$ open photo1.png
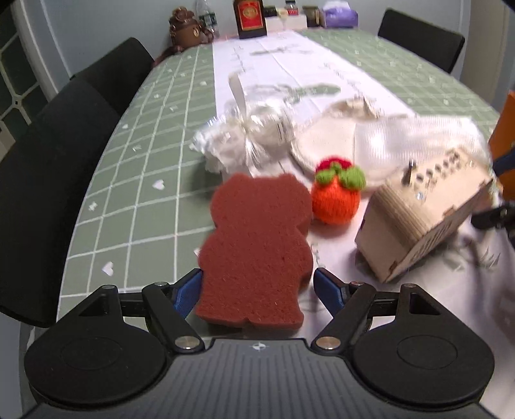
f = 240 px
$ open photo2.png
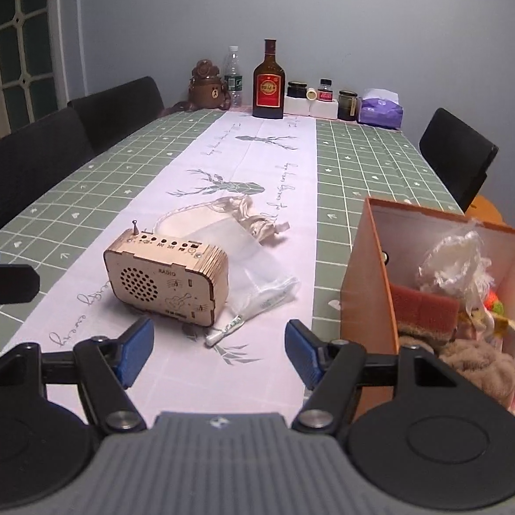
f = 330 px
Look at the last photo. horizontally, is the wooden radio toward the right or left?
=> left
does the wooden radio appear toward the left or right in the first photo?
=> right
